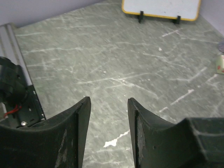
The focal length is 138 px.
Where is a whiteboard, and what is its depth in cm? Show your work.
Pixel: (161, 9)
Endpoints: (123, 12), (198, 12)
Apparent span = 198 - 123 = 75 px
Physical span: about 29.2 cm
Distance = focal length * physical span / apparent span = 138 * 29.2 / 75 = 53.7 cm
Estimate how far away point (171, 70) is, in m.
0.46
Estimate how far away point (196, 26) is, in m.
0.56
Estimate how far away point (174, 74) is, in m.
0.46
